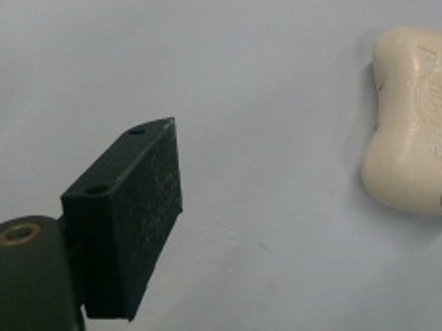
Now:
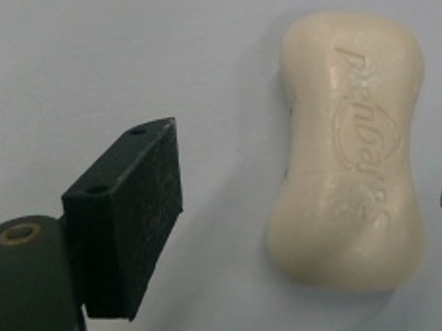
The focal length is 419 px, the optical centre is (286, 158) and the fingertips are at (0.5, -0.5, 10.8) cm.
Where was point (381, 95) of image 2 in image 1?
out of view
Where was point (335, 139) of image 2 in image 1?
[417, 101]
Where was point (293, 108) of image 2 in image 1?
[382, 85]
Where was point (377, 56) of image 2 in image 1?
out of view
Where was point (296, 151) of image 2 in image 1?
[386, 111]
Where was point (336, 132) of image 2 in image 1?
[418, 97]
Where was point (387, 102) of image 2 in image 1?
out of view
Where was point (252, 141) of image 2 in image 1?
[347, 110]
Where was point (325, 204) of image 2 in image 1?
[410, 141]
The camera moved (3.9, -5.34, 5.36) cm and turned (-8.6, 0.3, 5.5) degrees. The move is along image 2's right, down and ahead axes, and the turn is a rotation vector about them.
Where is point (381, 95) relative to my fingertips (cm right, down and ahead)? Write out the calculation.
Same point in image 1: out of view, so can't triangulate
Depth ~ 13.5 cm
Right of the camera = (x - centre x) * depth / focal length = (381 - 286) * 13.5 / 419 = 3.1 cm
Down from the camera = (y - centre y) * depth / focal length = (95 - 158) * 13.5 / 419 = -2.0 cm
From the fingertips = (right, down, depth) - fingertips = (3.1, -2.0, 13.5) - (0.5, -0.5, 10.8) = (2.6, -1.5, 2.7) cm
Between the fingers? no
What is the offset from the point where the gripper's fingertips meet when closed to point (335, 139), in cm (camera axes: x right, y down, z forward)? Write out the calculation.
Same point in image 1: (417, 101)
Lens distortion: small
Without the rotation = (417, 101) rotated by (8.6, -0.3, -5.5) degrees = (410, 23)
Shift in y = 23 - 139 = -116 px
Pixels from centre = 23 - 158 = -135 px
Depth = (focal length * move down - pixels from centre * move ahead) / shift = (419 * (-5.34) - (-135) * 5.36) / (-116) = (-2237.46 - (-723.6)) / (-116) = -1513.86 / (-116) = 13.1 cm
Right of the camera = (x - centre x) * depth / focal length = (335 - 286) * 13.1 / 419 = 1.5 cm
Down from the camera = (y - centre y) * depth / focal length = (139 - 158) * 13.1 / 419 = -0.6 cm
From the fingertips = (right, down, depth) - fingertips = (1.5, -0.6, 13.1) - (0.5, -0.5, 10.8) = (1.0, -0.1, 2.3) cm
Between the fingers? no
